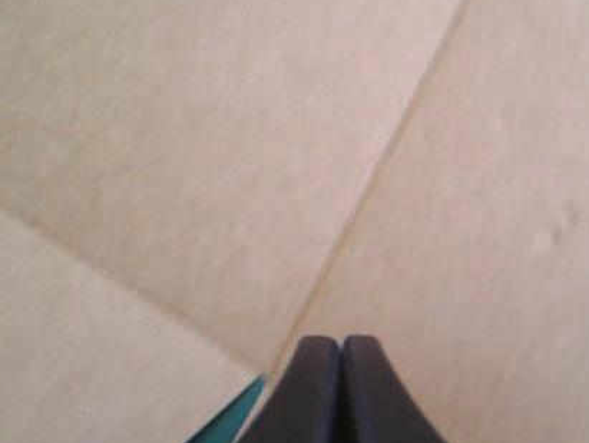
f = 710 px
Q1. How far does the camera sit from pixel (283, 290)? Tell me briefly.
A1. It's 0.224 metres away.

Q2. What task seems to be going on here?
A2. It isn't clear, but the gripper is over a beige tiled-looking surface near the edge of something teal.

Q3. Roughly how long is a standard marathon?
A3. About 42 kilometres

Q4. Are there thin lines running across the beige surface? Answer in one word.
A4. Yes

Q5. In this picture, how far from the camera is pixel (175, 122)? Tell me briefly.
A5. It's roughly 0.245 metres from the lens.

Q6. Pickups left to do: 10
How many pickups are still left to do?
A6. There are 10 pickups left to do.

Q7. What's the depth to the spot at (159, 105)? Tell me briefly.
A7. Roughly 0.248 metres from the viewpoint.

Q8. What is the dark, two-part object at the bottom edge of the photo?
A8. The gripper's fingers

